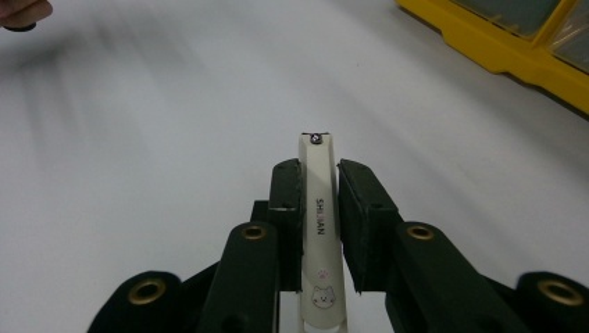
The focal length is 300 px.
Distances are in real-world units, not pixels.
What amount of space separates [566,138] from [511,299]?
0.199 m

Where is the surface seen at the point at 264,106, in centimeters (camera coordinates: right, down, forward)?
(-2.3, -4.6, 23.4)

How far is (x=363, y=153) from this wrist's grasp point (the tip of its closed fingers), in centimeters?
9.9

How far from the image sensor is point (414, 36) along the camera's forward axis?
0.268 meters

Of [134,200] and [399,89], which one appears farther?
[399,89]

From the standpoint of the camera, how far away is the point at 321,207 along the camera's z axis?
8.5cm

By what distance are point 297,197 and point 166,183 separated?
15.1 cm

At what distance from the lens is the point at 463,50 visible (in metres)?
0.246

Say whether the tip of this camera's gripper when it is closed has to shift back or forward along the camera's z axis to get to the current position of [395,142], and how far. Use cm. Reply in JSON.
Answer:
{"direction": "forward", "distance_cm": 9.3}

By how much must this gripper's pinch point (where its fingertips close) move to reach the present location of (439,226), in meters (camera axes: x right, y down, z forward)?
(0.074, 0.028, 0.059)

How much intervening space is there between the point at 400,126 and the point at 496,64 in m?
0.094

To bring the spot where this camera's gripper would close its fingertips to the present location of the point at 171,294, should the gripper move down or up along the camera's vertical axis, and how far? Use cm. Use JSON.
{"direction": "down", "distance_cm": 1.7}

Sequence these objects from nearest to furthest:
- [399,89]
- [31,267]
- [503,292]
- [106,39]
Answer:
[503,292]
[31,267]
[399,89]
[106,39]

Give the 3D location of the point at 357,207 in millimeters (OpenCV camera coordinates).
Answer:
(16, 10, 74)

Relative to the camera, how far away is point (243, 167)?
0.668ft

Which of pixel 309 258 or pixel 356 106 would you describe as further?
pixel 356 106

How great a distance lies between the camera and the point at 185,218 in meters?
0.186

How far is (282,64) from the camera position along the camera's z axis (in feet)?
0.852

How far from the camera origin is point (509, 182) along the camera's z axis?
0.183m

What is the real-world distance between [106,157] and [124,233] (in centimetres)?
6.7

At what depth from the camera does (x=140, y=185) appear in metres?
0.202

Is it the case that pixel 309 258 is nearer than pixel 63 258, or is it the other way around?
pixel 309 258

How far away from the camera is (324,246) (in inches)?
3.15

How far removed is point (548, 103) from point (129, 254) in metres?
0.297

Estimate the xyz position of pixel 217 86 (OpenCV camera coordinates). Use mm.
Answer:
(-64, -66, 250)

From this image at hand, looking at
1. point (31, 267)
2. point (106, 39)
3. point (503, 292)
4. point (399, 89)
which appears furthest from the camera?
point (106, 39)

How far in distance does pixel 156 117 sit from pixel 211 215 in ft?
0.337
